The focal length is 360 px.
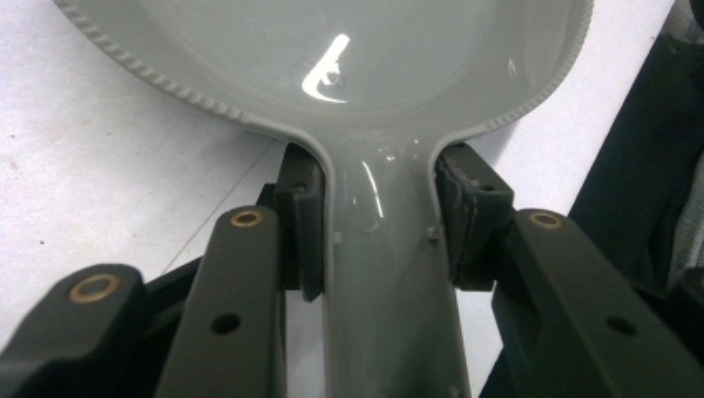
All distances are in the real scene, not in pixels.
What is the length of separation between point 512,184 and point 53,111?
0.497 feet

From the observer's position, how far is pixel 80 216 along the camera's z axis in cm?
9.9

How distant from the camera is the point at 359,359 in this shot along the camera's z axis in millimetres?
80

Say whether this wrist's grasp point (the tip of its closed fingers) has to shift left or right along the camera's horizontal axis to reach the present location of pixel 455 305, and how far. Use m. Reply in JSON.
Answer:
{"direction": "right", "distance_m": 0.020}

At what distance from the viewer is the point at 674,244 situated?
9.20 inches

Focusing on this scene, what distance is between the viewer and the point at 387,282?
8.5 centimetres

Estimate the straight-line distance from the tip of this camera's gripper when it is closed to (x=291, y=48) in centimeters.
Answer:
4.9

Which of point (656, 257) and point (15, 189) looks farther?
point (656, 257)

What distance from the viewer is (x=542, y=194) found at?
14.0cm

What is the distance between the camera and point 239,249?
0.068 m

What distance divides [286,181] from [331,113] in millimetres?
36

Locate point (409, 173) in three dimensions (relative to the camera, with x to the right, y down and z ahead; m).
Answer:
(0.015, -0.007, 0.095)

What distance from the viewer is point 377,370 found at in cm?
7.9

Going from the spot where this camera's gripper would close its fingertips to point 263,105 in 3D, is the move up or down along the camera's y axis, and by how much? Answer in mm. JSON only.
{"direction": "up", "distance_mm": 22}

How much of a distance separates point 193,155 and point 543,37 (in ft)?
0.409

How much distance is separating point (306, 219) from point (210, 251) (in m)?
0.021

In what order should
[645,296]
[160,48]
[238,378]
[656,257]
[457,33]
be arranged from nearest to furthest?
1. [238,378]
2. [645,296]
3. [160,48]
4. [457,33]
5. [656,257]

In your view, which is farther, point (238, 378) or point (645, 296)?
point (645, 296)

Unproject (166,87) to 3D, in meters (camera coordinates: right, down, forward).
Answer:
(-0.042, -0.025, 0.081)

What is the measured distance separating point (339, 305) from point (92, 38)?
0.267 ft

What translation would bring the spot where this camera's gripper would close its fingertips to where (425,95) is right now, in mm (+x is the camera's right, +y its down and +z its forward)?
(20, -30, 13)

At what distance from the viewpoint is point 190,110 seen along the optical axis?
11.2 cm

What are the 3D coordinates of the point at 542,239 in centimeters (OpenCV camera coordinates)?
(3.8, 0.8, 7.2)

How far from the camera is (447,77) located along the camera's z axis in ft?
0.410

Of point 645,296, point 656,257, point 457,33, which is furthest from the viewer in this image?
point 656,257

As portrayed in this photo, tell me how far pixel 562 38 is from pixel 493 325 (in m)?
0.102

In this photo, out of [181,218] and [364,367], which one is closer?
[364,367]
